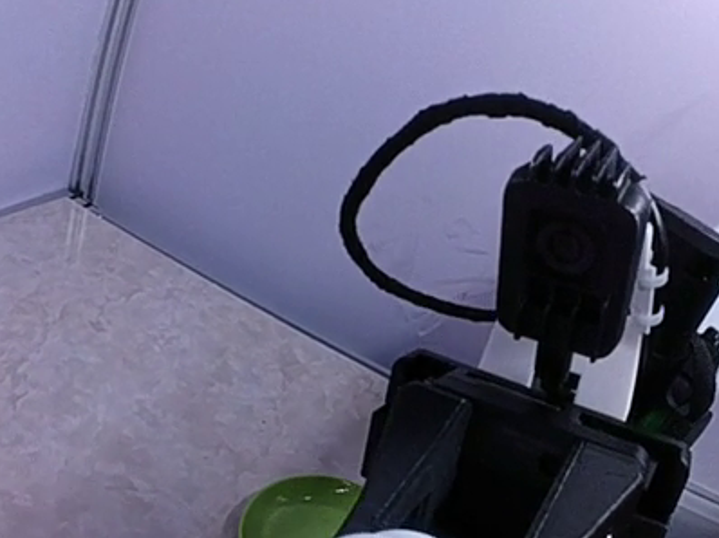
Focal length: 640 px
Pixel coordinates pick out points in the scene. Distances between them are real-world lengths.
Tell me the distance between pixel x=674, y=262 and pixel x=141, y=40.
about 77.0 centimeters
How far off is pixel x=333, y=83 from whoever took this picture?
about 71.9 centimeters
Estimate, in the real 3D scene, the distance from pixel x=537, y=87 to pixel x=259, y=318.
about 40.2 centimeters
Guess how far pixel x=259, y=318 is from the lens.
about 73.1 centimeters
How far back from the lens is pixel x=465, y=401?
about 17.8 centimeters
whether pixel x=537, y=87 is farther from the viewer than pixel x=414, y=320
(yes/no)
no
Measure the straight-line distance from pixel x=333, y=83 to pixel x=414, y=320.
about 29.8 centimeters
